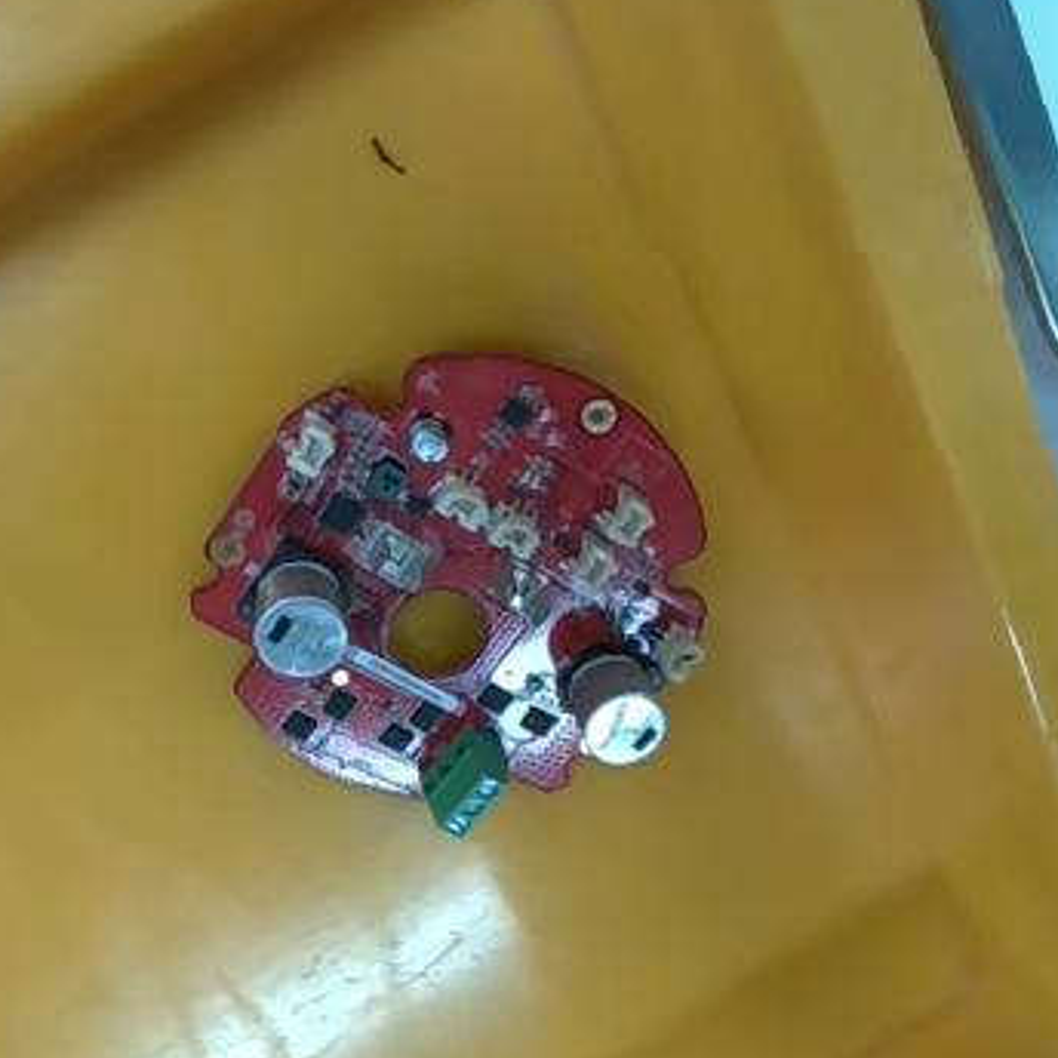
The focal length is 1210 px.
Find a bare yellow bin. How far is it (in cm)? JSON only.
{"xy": [555, 26], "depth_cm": 20.0}
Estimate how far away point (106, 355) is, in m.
0.20
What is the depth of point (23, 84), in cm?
13.1
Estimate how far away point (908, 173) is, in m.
0.15
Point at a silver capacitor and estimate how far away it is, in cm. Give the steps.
Pixel: (299, 616)
Opposite edges: (299, 561), (299, 678)
Span in pixels = 678 - 561 = 117 px
Physical span ~ 2.1 cm
Distance = focal length * physical span / span in pixels = 1210 * 2.1 / 117 = 21.7 cm
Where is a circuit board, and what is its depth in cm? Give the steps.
Pixel: (564, 518)
Opposite edges: (216, 573), (672, 573)
Span in pixels = 672 - 216 = 456 px
Physical span ~ 8.4 cm
Distance = focal length * physical span / span in pixels = 1210 * 8.4 / 456 = 22.3 cm
